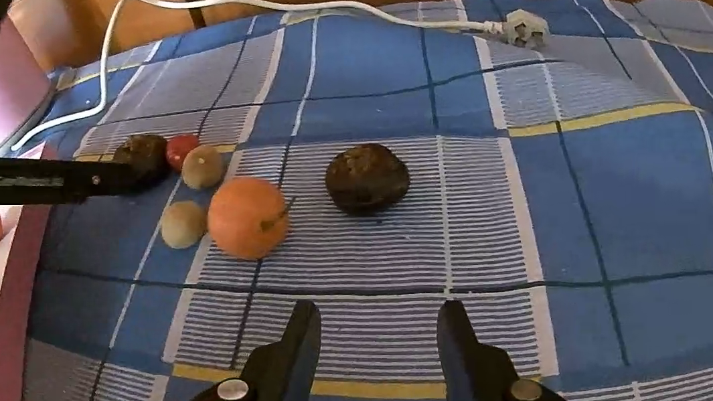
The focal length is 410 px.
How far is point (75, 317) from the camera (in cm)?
18.5
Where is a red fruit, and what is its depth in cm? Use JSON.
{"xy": [184, 143], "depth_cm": 24.8}
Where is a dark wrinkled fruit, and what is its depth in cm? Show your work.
Pixel: (366, 179)
Edge pixels: (330, 196), (401, 161)
Size in the image = √((401 − 330)² + (196 − 161)²) = 79 px
True size ≈ 4.0 cm
Depth = focal length × true size / size in the image = 410 × 4.0 / 79 = 20.8 cm
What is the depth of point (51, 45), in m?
0.434
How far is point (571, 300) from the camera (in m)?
0.166
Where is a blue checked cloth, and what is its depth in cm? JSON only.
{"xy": [649, 207], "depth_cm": 19.2}
